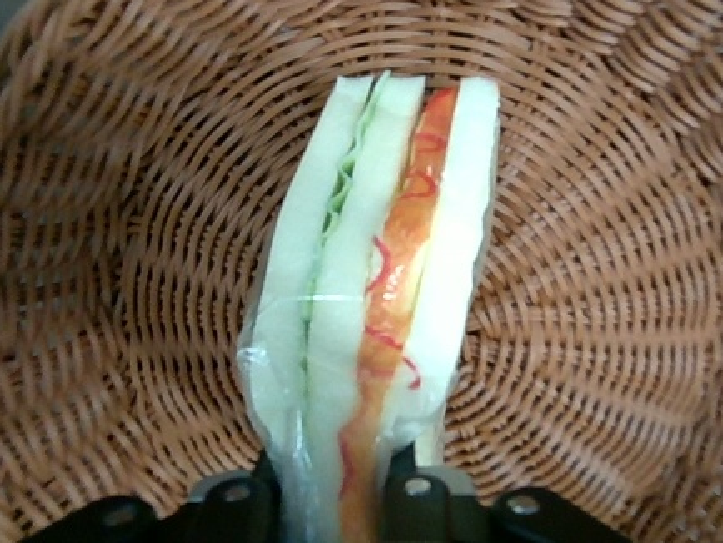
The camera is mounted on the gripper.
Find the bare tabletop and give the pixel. no bare tabletop in this image
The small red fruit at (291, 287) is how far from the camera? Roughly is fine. no small red fruit in view
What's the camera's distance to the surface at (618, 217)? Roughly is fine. about 0.21 metres
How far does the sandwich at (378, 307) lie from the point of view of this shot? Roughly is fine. about 0.15 metres
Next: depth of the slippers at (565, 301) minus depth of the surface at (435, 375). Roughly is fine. slippers not found
